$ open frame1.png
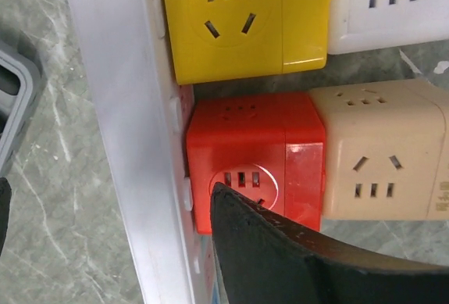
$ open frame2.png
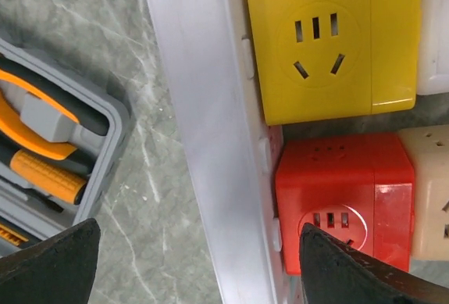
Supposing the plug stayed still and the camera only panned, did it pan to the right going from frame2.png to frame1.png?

Yes

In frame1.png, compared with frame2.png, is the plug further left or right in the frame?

Left

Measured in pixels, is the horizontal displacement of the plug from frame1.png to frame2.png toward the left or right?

Right

